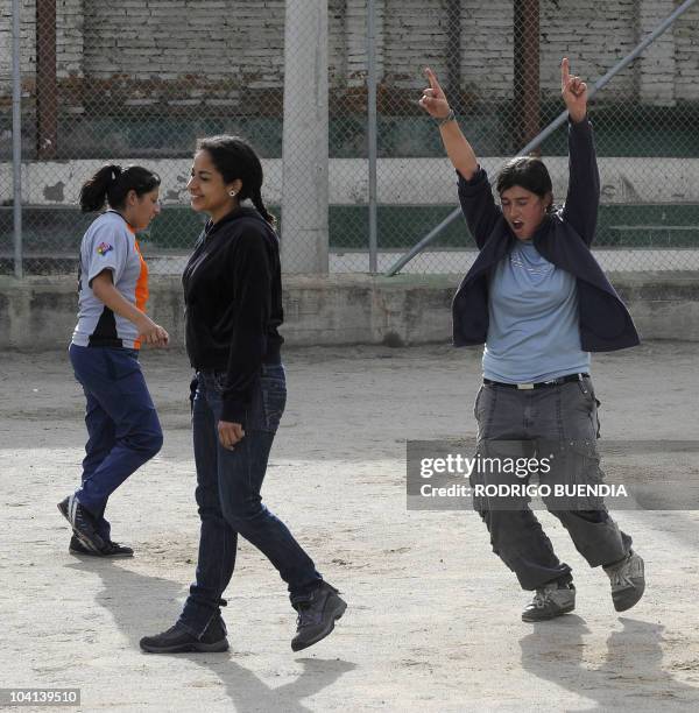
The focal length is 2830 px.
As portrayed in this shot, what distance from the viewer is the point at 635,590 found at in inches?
364

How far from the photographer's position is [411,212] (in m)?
31.2

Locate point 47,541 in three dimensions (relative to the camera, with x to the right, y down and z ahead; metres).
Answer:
(-1.26, 0.77, 11.80)

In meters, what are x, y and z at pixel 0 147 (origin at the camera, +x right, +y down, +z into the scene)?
(-4.24, -2.54, 34.30)

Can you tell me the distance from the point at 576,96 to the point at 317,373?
41.9 ft

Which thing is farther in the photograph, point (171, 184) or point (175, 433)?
point (171, 184)

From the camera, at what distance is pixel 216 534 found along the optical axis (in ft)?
29.0

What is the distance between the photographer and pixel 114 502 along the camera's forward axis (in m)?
13.2

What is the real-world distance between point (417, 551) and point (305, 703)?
3.54 meters

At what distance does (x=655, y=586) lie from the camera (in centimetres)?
1007

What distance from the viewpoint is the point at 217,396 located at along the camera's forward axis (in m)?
8.49

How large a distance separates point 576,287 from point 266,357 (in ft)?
4.04

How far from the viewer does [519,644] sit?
8823 millimetres

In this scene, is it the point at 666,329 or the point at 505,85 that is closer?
the point at 666,329

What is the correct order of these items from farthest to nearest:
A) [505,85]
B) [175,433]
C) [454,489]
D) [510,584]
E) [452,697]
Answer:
[505,85], [175,433], [454,489], [510,584], [452,697]

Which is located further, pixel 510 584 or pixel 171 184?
pixel 171 184

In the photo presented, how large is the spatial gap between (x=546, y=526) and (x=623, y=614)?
8.29ft

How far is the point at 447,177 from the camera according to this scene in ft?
112

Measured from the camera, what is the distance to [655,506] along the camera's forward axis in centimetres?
1278

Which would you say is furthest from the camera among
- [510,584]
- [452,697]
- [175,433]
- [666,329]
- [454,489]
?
[666,329]

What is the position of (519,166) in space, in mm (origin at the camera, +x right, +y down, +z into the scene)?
(550, -618, 9166)

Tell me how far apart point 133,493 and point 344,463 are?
1.85 metres

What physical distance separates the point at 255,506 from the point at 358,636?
685mm
